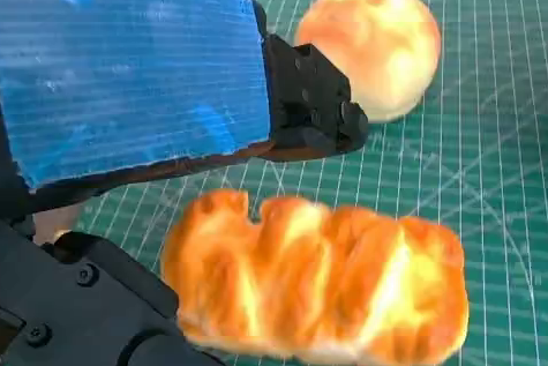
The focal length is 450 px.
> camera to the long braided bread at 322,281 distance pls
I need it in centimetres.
15.3 cm
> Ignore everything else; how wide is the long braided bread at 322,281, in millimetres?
59 mm
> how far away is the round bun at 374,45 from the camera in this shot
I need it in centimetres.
21.6 cm
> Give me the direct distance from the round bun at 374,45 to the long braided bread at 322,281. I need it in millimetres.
126 mm
